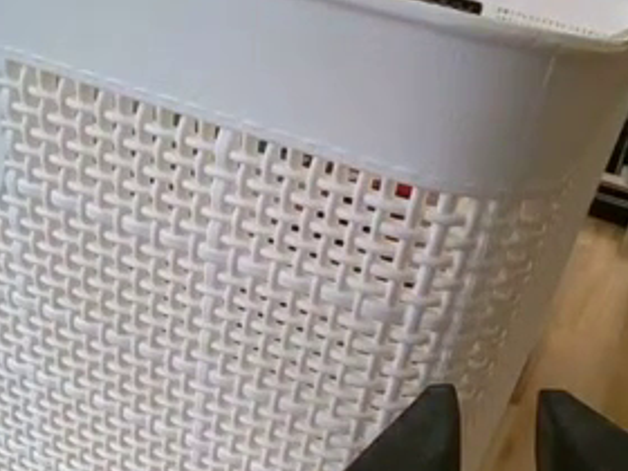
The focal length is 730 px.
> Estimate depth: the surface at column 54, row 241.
0.150 meters
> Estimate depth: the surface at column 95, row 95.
0.130 meters
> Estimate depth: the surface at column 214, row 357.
0.146 meters
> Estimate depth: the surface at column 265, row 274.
0.132 meters
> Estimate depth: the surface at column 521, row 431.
0.358 meters
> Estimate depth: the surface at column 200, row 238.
0.135 meters
